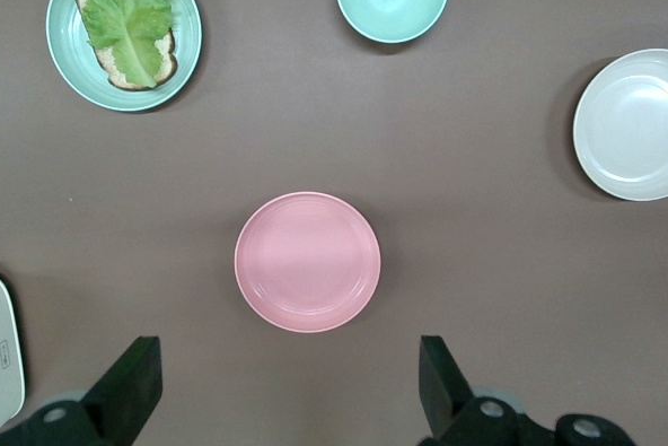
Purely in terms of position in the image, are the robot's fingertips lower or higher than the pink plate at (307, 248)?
lower
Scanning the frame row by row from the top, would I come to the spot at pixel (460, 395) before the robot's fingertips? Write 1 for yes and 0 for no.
0
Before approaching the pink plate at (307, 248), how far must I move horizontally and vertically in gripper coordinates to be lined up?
0.7 cm left / 7.3 cm down
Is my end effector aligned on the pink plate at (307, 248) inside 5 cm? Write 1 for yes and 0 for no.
0
